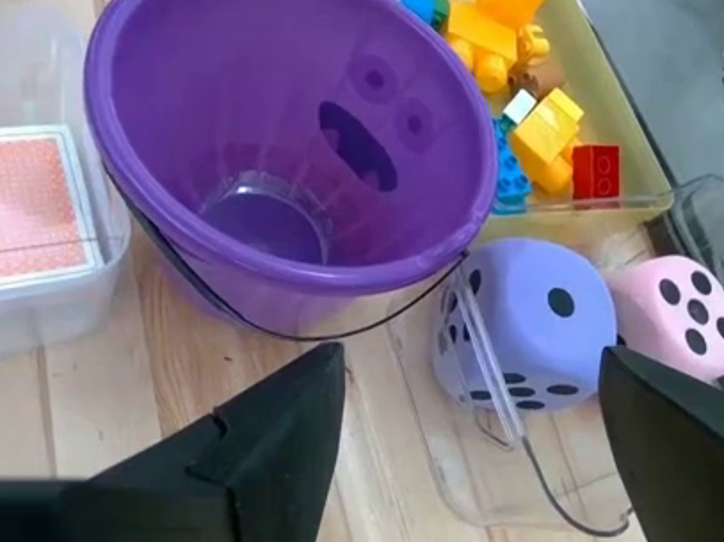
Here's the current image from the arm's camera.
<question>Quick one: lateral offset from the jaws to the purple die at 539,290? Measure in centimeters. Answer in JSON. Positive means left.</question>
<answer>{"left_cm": -5.3}</answer>
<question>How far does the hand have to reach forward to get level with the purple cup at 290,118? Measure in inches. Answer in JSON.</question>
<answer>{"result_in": 9.6}</answer>
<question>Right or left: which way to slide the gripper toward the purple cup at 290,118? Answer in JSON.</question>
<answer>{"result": "left"}</answer>
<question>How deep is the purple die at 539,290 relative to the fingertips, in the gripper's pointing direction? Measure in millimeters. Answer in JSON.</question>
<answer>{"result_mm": 188}</answer>
